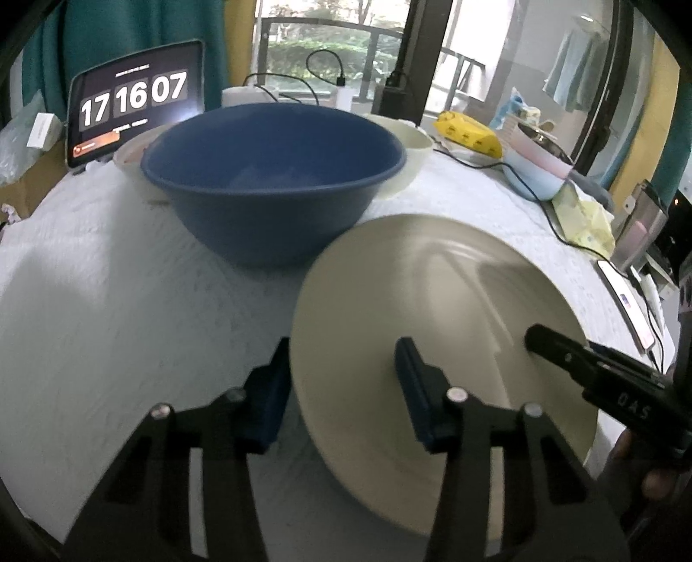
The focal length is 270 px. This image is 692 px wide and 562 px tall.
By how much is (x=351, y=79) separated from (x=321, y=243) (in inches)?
81.28

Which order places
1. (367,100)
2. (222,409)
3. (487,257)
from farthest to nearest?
(367,100)
(487,257)
(222,409)

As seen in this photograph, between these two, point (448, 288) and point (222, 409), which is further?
point (448, 288)

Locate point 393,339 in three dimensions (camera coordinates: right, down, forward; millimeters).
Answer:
(26, 31, 134)

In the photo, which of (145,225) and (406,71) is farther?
(406,71)

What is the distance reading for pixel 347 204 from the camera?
0.384ft

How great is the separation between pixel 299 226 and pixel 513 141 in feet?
1.318

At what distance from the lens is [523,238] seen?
264 millimetres

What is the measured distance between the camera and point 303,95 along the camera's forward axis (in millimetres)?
1478

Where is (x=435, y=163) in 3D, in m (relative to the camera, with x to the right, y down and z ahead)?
(0.141, -0.177, 0.363)

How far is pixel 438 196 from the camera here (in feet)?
0.943

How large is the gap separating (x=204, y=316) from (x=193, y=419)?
86 millimetres

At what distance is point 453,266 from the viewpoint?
17.5cm

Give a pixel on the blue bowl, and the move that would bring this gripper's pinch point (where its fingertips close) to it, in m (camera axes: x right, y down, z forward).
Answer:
(268, 173), offset (-0.066, -0.128, 0.084)

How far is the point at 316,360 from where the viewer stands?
0.324 feet

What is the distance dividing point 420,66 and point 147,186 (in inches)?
22.23

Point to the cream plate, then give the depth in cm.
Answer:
(411, 281), 16.0 cm

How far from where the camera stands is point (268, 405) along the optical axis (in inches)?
2.92

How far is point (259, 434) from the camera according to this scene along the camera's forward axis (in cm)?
6.4
